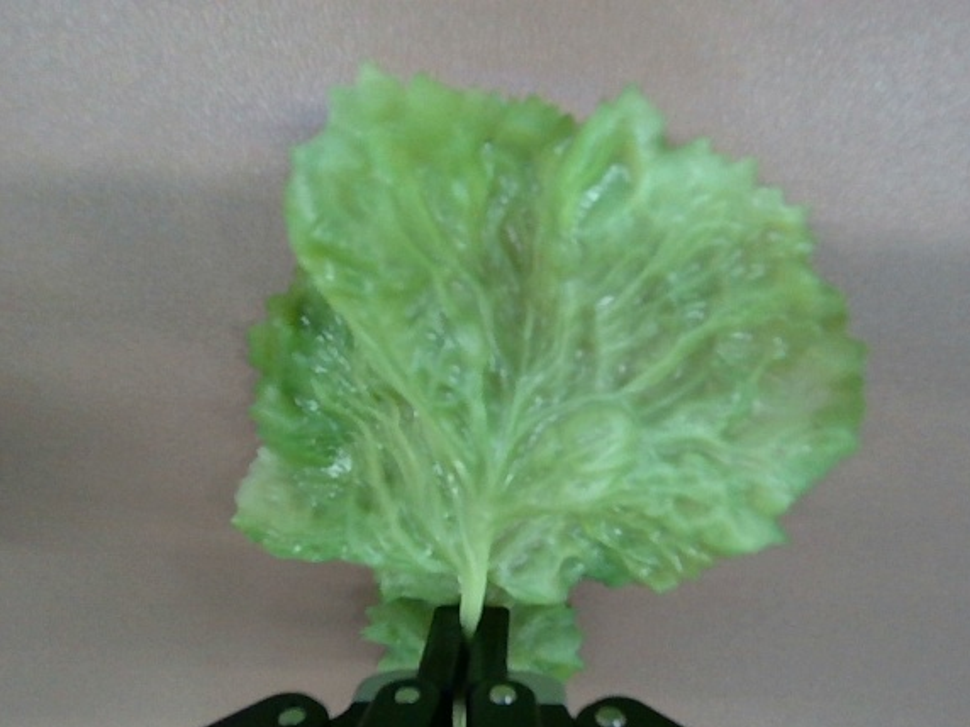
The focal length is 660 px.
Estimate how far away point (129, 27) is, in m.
0.120
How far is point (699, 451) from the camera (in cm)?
13.8
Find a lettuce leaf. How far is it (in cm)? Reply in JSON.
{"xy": [557, 356], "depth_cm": 12.7}
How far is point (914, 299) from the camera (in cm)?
13.8
